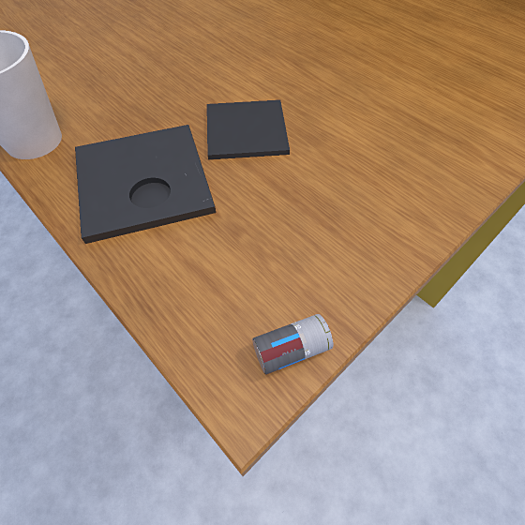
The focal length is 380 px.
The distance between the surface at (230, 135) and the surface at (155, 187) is 9.7 cm.
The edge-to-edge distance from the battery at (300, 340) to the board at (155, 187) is 12.9 cm.
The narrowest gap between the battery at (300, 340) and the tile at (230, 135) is 18.3 cm.
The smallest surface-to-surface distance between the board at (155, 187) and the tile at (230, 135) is 0.9 cm.
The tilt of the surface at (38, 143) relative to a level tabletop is 82 deg.
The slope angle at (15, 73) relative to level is 83 deg.
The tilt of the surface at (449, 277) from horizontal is 90 deg.
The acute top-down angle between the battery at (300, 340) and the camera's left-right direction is 21 deg.
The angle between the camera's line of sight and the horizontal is 58 deg.
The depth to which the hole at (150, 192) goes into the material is 0.7 cm.
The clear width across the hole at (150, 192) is 3.7 cm.
